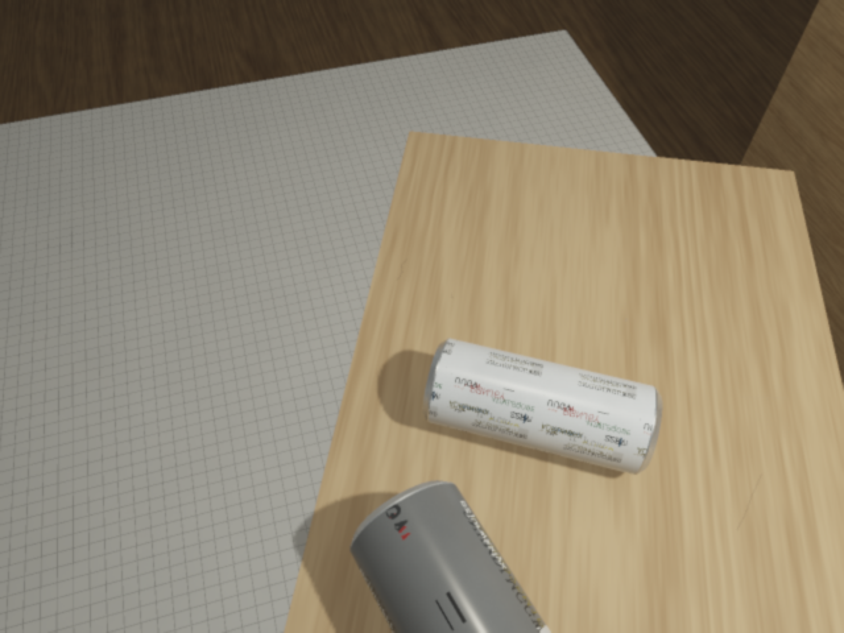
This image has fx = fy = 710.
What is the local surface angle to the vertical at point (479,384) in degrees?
About 66°
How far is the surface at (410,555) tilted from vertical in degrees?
About 70°
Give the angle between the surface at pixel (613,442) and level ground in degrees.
About 55°
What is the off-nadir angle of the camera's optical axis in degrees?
About 36°
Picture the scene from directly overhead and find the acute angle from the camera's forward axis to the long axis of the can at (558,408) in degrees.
About 75°
